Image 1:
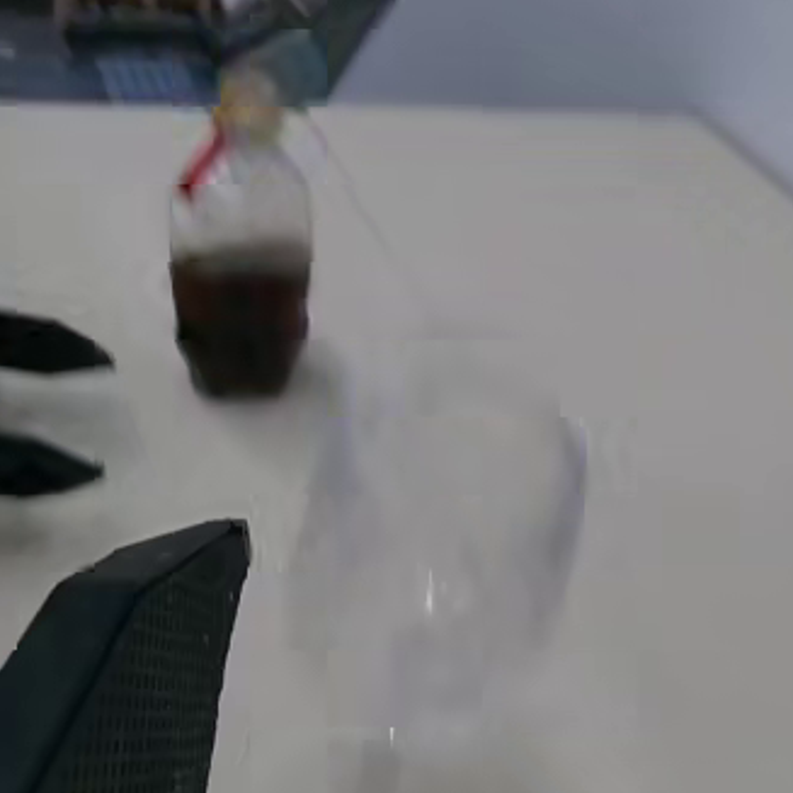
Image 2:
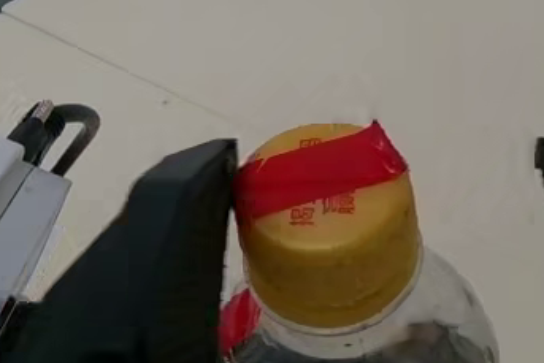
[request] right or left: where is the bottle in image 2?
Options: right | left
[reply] right
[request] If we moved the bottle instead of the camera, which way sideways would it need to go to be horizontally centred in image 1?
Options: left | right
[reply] right
